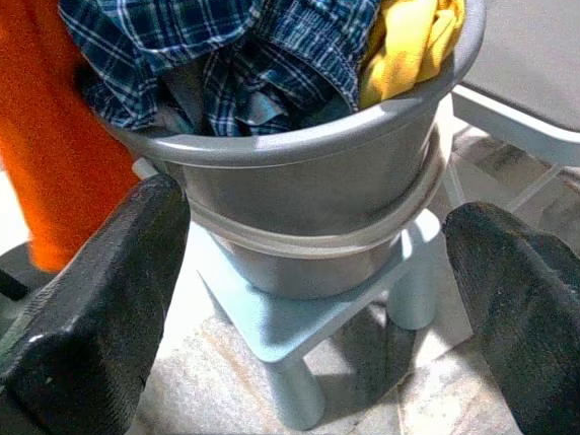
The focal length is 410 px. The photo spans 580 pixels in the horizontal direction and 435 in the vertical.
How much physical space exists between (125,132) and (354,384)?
64.1cm

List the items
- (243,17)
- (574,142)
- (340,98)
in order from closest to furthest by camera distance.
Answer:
1. (243,17)
2. (340,98)
3. (574,142)

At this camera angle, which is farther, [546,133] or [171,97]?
[546,133]

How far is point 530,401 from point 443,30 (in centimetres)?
21.8

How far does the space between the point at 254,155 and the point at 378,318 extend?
647 mm

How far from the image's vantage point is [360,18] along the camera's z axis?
240mm

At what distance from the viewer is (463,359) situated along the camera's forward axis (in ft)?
2.416

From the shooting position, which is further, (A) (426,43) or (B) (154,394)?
(B) (154,394)

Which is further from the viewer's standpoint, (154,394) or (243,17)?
(154,394)

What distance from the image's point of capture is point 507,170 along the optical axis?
36.69 inches

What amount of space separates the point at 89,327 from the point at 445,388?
2.525ft

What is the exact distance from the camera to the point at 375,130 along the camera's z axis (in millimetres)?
238

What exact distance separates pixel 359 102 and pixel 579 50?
0.434m

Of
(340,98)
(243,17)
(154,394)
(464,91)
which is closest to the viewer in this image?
(243,17)

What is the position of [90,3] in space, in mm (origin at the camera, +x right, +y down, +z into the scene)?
(-104, -111, 209)

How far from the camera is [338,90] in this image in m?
0.245

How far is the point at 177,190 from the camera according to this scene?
9.4 centimetres

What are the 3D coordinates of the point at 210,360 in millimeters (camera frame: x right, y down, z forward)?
(-157, 282, 813)

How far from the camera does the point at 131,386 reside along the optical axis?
7.2cm

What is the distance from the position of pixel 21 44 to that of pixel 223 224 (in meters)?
0.164

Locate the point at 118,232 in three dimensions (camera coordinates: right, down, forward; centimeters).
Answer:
(-3.1, 0.3, 7.3)

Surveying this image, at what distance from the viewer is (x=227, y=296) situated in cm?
55.8

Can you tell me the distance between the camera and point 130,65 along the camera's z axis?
0.228 metres
